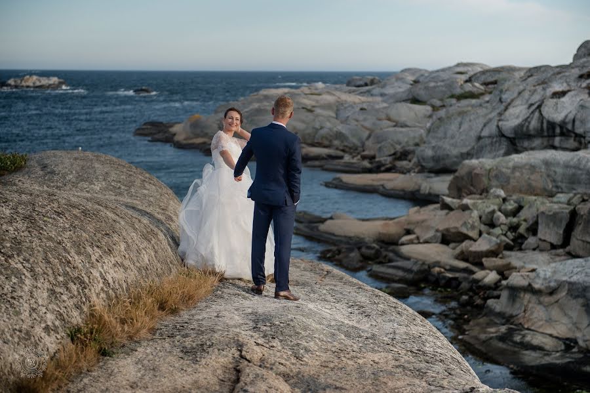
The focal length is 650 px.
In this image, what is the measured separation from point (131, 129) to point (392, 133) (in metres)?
33.4

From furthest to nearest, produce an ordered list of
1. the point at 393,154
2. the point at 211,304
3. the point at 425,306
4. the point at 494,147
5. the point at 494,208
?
the point at 393,154 → the point at 494,147 → the point at 494,208 → the point at 425,306 → the point at 211,304

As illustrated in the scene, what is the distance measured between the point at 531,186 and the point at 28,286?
973 inches

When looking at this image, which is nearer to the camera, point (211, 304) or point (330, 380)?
point (330, 380)

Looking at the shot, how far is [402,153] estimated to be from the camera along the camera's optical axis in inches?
1804

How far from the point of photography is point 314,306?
26.3 feet

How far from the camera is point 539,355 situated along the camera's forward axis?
1427 centimetres

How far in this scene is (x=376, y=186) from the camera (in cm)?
3769

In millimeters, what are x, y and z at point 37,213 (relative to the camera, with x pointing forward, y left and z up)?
(6684, 2649, -175)

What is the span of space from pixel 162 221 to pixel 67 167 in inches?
112

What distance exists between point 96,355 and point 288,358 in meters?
1.74

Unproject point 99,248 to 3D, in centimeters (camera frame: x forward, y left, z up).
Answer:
(688, 206, -55)

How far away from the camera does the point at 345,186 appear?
38.8 meters

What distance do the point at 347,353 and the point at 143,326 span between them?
2.02m

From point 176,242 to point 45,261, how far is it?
3.19 metres

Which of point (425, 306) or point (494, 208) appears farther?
point (494, 208)

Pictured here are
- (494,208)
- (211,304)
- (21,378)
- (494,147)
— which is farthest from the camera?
(494,147)

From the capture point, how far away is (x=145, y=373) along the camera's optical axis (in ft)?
18.4

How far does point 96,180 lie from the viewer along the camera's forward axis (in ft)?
36.7

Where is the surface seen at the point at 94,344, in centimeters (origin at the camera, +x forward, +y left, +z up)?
(589, 181, -134)

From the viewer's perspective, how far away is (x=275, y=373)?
579 cm

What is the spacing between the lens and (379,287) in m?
20.7
